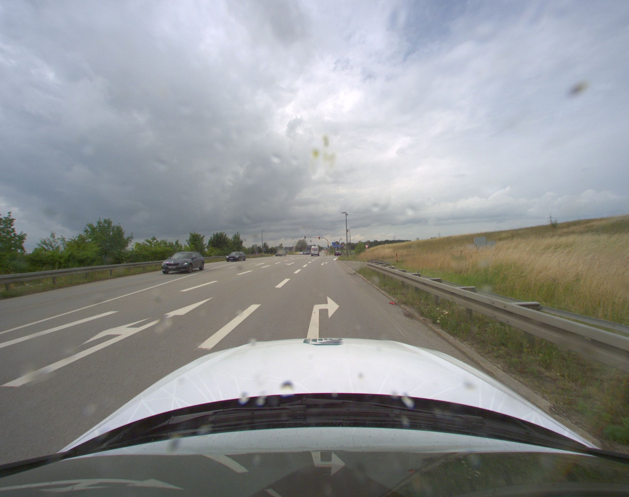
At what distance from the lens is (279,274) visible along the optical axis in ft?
52.1

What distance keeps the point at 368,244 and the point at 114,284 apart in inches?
2668

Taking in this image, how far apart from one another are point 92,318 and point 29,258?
15370 millimetres

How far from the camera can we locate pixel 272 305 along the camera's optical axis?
687cm

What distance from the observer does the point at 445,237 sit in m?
49.6

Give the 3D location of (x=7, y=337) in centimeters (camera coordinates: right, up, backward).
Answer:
(-577, -166, -467)

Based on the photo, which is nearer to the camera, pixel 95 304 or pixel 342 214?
pixel 95 304

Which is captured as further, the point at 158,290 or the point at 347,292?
the point at 158,290

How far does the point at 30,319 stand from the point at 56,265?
15.1 meters

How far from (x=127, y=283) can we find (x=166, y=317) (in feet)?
29.6

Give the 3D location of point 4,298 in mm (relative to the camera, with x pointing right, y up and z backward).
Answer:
(-10818, -1729, -8644)

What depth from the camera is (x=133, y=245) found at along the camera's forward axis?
27.9m

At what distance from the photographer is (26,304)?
786 centimetres

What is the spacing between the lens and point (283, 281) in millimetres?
12153

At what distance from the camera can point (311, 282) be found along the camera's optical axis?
11534 mm

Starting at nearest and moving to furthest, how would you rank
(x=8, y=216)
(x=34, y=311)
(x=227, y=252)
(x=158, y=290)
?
(x=34, y=311), (x=158, y=290), (x=8, y=216), (x=227, y=252)

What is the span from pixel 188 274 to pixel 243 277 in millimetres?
5332

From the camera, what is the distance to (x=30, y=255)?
614 inches

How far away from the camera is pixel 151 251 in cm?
2804

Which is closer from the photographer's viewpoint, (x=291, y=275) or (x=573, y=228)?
(x=291, y=275)

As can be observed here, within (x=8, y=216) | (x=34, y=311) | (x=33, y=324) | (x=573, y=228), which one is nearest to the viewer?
(x=33, y=324)

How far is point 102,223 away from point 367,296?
26.6m

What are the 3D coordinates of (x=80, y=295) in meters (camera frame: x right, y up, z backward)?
(-8.80, -1.76, -9.28)
